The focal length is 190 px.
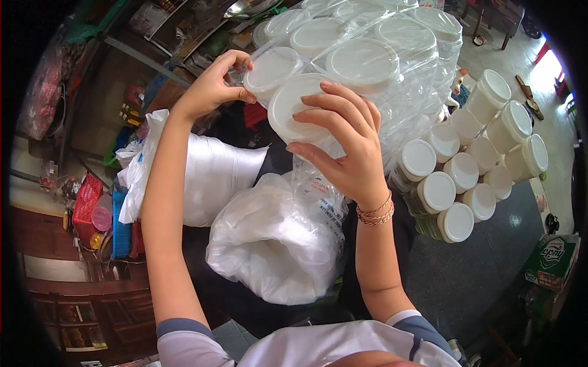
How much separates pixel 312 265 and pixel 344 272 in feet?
0.405

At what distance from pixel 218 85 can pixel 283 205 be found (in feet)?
0.939

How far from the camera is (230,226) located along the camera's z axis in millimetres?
419

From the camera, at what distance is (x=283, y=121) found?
0.211m

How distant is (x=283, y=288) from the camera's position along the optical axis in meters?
0.461

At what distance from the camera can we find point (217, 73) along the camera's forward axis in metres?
0.221

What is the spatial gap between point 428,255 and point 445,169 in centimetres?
48.4

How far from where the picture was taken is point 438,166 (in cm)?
39.1

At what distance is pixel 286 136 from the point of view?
209mm

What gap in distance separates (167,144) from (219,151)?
576mm

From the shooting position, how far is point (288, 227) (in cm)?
38.8

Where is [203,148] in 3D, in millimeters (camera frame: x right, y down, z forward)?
(-396, -172, 707)

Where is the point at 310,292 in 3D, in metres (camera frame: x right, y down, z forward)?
(0.032, 0.258, 0.419)

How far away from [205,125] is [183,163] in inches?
35.68

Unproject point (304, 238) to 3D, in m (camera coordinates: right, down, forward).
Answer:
(0.014, 0.102, 0.386)

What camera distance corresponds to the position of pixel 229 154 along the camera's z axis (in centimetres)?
81.3

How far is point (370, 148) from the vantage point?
18.2 cm
